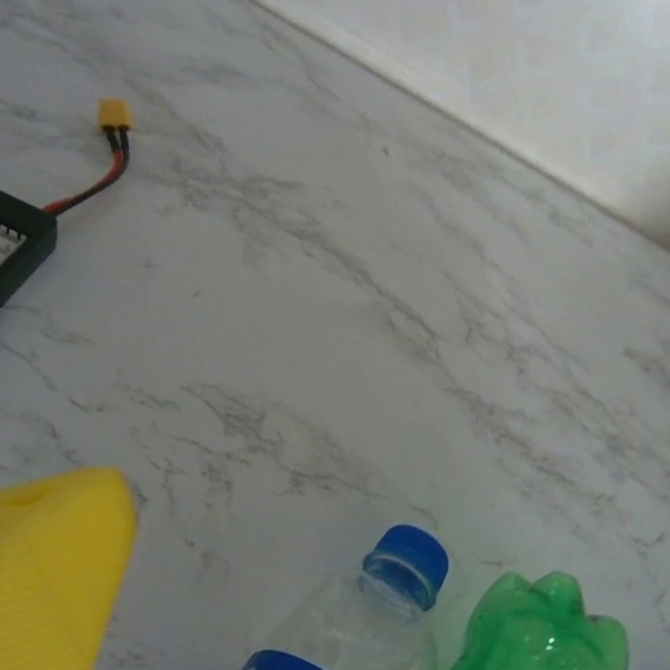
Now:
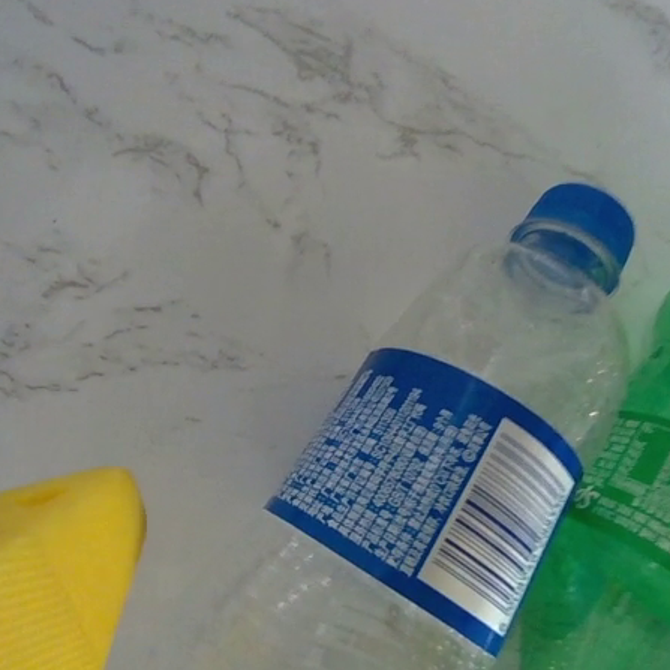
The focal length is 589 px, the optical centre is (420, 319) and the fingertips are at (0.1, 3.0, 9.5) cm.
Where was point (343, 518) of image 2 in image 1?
out of view
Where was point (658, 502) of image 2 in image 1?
out of view
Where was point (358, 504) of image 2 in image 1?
out of view
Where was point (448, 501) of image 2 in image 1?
out of view
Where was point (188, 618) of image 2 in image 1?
out of view
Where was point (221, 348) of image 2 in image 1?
[130, 647]
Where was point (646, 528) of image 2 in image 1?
out of view
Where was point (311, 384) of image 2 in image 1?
out of view
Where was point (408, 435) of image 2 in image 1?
out of view
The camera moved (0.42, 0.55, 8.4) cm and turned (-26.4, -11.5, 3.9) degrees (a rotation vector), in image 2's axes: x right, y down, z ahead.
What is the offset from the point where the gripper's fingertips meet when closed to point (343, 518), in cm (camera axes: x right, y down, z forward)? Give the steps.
Match in image 1: out of view, so can't triangulate
Depth ≈ 10.5 cm
Right of the camera = (x − centre x) × depth / focal length = (343 − 420) × 10.5 / 589 = -1.4 cm
Down from the camera = (y − centre y) × depth / focal length = (518 − 319) × 10.5 / 589 = 3.5 cm
From the fingertips = (right, down, depth) − fingertips = (-1.4, 3.5, 10.5) − (0.1, 3.0, 9.5) = (-1.5, 0.5, 1.0) cm
Between the fingers? maybe
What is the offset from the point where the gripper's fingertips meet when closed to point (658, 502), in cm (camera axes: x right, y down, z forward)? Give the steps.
Match in image 1: out of view, so can't triangulate
Depth ≈ 12.0 cm
Right of the camera = (x − centre x) × depth / focal length = (658 − 420) × 12.0 / 589 = 4.8 cm
Down from the camera = (y − centre y) × depth / focal length = (502 − 319) × 12.0 / 589 = 3.7 cm
From the fingertips = (right, down, depth) − fingertips = (4.8, 3.7, 12.0) − (0.1, 3.0, 9.5) = (4.7, 0.7, 2.5) cm
Between the fingers? no
